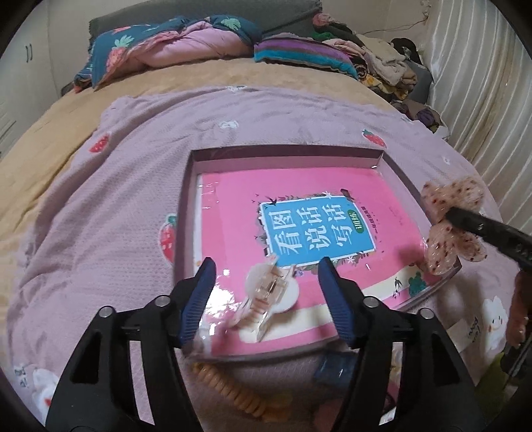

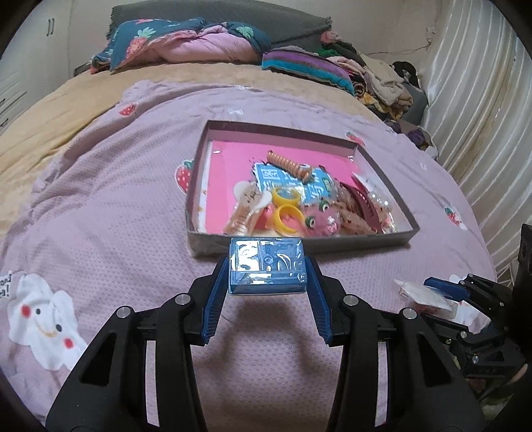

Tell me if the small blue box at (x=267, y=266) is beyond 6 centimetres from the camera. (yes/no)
Yes
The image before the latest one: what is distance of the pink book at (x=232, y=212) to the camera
22.7 centimetres
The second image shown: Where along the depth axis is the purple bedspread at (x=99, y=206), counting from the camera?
19.3 centimetres
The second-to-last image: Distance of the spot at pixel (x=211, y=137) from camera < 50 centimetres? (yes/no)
Yes
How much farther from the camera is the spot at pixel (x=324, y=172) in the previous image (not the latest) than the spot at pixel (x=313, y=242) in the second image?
10.0 centimetres
